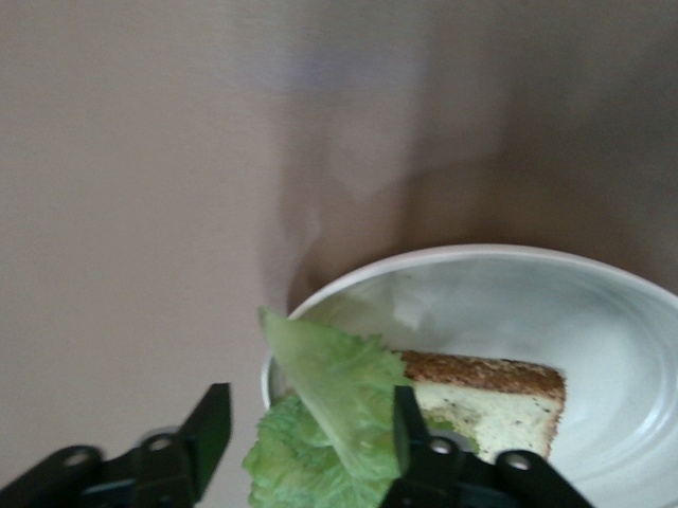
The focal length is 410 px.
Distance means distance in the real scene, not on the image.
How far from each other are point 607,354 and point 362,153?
130 mm

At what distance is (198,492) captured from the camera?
0.120 m

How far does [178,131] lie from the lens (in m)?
0.157

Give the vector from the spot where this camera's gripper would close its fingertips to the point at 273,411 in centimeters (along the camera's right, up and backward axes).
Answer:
(-2.1, -1.3, -2.7)

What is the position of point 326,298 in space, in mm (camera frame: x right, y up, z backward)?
(-6, -17, -158)

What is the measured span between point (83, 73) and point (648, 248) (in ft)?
0.707

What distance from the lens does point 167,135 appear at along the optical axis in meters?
0.159

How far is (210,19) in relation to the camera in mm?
131

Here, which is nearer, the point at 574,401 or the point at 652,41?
the point at 652,41

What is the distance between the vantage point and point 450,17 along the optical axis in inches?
4.61

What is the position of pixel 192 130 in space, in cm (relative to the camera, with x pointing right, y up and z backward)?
(-5.7, 4.8, -15.6)

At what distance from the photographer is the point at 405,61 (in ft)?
0.415

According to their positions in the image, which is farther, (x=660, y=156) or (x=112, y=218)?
(x=112, y=218)

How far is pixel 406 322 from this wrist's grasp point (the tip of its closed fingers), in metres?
0.052

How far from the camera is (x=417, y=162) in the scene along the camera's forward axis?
144mm

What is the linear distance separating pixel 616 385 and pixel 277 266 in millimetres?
158

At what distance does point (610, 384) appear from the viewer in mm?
178

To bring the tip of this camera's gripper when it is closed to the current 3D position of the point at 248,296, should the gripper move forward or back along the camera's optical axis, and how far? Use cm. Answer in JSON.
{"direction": "forward", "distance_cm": 3.7}

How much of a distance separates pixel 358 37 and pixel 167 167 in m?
0.093

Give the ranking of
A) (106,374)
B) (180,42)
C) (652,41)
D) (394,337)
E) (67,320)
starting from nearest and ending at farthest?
(652,41), (180,42), (394,337), (67,320), (106,374)

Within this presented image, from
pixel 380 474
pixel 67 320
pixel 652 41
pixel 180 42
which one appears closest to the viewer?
pixel 652 41

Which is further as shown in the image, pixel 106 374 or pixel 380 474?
pixel 106 374

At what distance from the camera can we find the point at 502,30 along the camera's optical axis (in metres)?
0.116

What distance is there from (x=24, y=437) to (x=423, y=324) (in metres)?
0.394

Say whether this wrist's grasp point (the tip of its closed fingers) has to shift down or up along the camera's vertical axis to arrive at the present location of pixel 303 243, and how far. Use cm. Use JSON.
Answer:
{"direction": "up", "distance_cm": 6.5}

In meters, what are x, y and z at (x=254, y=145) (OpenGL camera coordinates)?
(-0.033, 0.042, -0.153)

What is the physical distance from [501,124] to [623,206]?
0.051 meters
